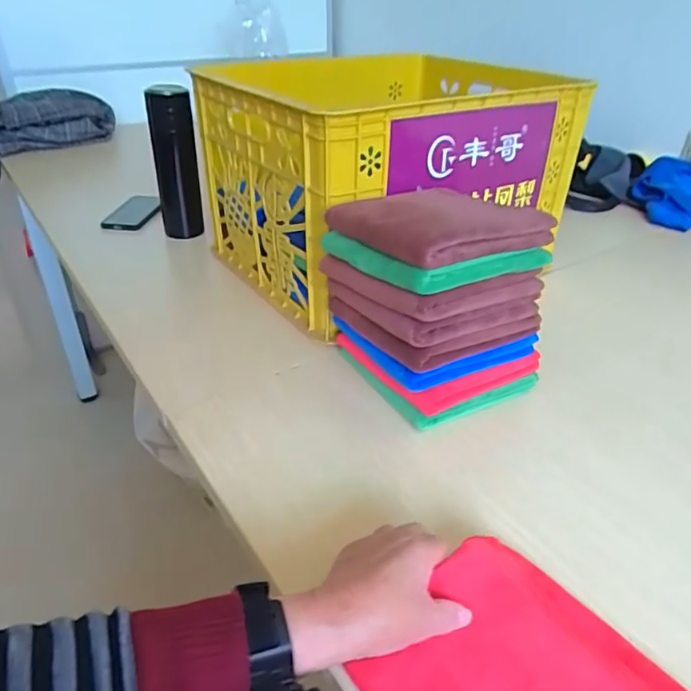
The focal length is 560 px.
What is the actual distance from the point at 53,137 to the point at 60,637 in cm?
173.3

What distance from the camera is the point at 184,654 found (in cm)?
30.3

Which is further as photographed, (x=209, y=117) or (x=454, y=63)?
(x=454, y=63)

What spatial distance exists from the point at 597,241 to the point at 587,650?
3.032 feet

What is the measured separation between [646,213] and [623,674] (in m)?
1.154

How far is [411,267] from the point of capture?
499mm

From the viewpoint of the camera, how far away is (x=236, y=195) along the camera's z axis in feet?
2.727

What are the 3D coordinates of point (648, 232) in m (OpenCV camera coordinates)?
(0.657, -0.246, 1.213)

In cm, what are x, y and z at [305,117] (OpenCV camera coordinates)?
(-4.4, -24.7, 60.5)

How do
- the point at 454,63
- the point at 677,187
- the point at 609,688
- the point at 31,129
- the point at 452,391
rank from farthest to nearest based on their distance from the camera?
the point at 31,129
the point at 677,187
the point at 454,63
the point at 452,391
the point at 609,688

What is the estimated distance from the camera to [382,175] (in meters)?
0.661

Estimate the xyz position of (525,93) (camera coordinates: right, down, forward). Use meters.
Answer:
(0.247, -0.345, 0.767)

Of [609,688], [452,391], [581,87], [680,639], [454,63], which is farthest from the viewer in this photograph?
[454,63]

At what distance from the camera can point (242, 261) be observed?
0.911 m

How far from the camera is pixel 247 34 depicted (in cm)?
193.9

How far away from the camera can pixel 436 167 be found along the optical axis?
0.688 metres

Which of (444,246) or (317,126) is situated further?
(317,126)

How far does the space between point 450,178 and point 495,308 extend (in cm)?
24.0

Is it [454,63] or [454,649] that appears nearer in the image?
[454,649]

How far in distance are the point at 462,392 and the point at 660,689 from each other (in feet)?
0.971

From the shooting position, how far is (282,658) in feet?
1.022

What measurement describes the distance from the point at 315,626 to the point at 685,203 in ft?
4.187

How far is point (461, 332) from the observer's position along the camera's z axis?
55.1 centimetres
